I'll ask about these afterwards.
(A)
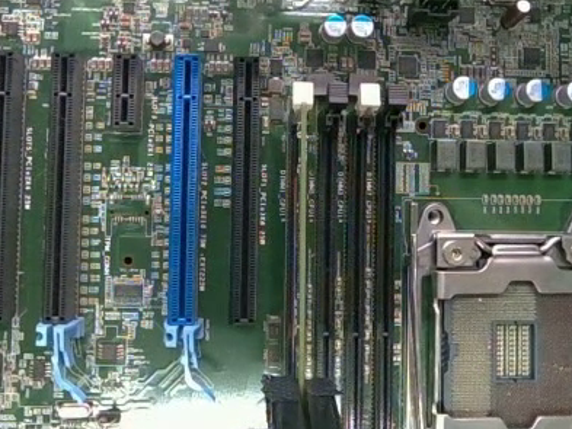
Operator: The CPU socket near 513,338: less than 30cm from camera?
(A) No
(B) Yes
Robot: B
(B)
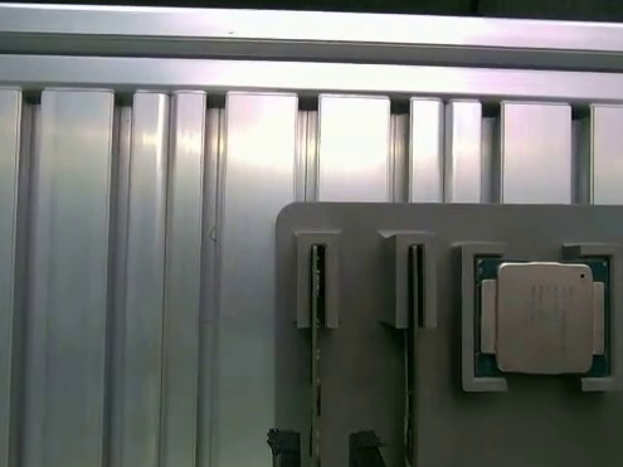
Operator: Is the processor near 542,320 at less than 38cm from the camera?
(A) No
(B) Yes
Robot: B
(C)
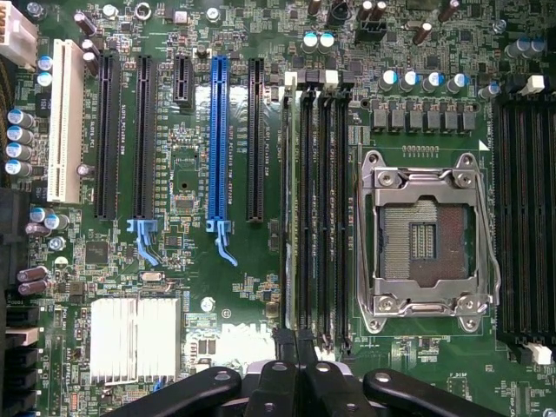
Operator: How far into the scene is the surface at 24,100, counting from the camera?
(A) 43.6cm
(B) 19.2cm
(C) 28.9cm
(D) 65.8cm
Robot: B
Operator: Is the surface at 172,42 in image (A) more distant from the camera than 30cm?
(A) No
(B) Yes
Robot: A
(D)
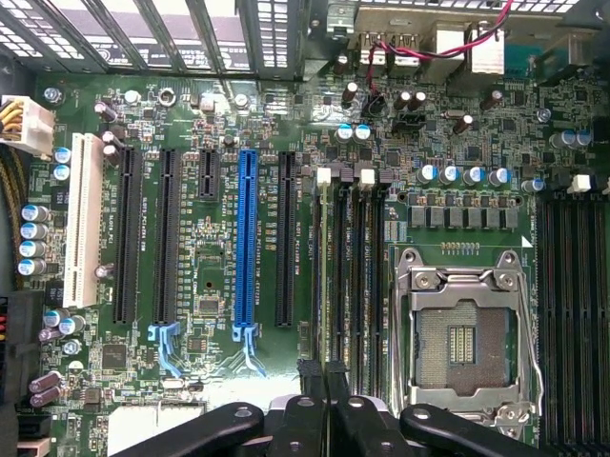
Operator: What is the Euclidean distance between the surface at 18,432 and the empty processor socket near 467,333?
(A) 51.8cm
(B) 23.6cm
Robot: B
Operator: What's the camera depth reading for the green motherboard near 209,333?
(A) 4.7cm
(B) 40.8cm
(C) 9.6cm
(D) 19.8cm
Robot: D
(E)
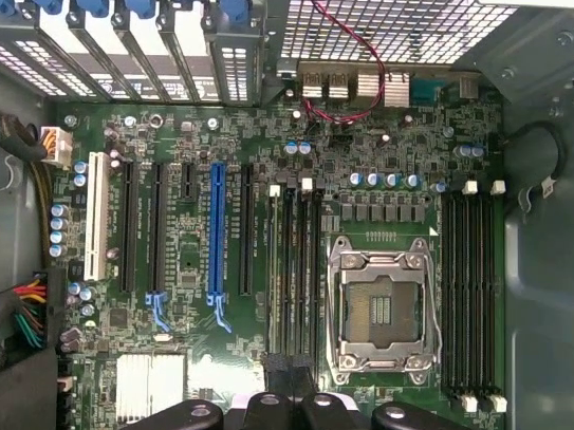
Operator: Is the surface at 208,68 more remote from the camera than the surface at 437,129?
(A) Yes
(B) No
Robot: B
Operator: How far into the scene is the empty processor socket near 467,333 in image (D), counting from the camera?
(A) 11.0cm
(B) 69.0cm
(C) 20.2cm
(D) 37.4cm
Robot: C
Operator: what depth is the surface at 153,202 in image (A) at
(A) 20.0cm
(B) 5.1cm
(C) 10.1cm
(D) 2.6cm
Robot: A
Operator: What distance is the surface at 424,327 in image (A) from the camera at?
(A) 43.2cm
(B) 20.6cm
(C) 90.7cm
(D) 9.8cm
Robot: B
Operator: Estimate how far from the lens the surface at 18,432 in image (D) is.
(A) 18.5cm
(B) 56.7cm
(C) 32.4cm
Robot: A
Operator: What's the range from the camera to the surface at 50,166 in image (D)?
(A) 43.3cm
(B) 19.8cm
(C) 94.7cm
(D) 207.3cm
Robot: B
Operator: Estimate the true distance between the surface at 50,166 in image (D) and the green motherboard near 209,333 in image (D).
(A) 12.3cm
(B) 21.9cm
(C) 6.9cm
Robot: A
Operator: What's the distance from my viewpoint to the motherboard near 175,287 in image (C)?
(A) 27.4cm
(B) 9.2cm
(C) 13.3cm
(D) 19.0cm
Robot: D
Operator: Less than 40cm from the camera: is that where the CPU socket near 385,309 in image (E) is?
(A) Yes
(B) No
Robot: A
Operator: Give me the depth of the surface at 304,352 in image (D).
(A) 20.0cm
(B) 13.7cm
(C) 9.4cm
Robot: A
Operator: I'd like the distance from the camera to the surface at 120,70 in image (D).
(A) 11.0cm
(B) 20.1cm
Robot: B
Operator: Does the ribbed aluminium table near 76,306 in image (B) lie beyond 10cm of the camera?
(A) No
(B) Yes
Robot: B
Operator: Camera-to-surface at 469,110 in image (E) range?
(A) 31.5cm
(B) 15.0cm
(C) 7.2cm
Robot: A
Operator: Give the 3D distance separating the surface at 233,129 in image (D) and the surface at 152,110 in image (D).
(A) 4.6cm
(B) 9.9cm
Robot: A
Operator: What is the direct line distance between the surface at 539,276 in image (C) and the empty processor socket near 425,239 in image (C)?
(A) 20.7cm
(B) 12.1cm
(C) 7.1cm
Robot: C
